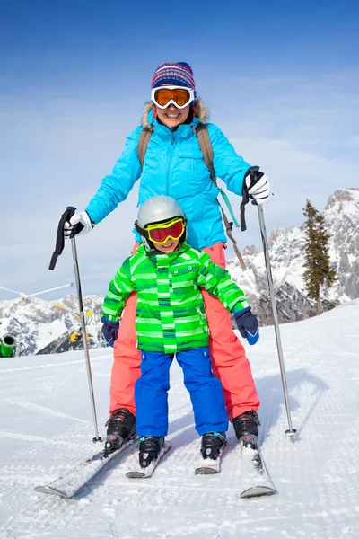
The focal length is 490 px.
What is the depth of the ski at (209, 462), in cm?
246.9
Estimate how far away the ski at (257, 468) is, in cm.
226.0
